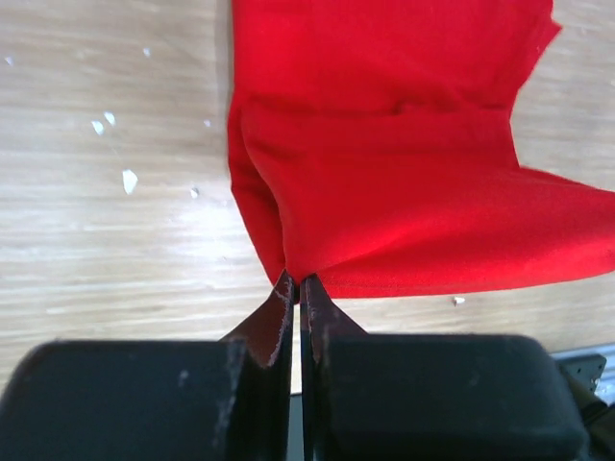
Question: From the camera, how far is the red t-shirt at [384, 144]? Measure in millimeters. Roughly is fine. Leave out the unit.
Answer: 308

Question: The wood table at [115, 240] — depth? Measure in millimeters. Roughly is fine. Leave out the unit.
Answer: 287

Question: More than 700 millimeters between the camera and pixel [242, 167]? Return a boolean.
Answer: False

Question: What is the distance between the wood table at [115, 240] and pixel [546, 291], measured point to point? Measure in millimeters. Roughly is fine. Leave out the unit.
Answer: 469

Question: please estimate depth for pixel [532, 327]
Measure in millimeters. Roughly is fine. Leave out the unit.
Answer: 468

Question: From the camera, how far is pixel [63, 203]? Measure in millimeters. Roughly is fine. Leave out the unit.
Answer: 268

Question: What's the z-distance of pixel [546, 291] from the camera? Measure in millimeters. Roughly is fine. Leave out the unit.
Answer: 451

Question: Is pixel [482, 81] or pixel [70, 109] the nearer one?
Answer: pixel [70, 109]

